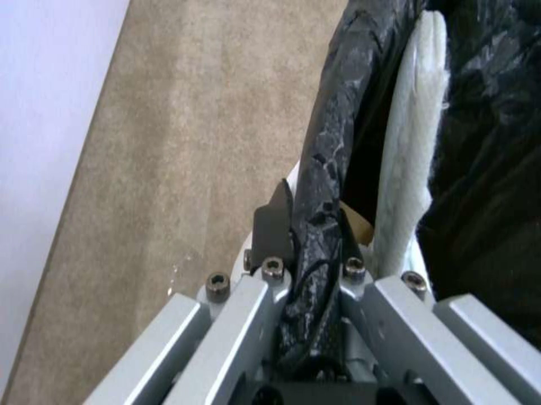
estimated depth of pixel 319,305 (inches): 4
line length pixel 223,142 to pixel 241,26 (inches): 12
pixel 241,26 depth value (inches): 29
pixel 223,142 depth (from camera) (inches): 23
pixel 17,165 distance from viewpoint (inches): 14
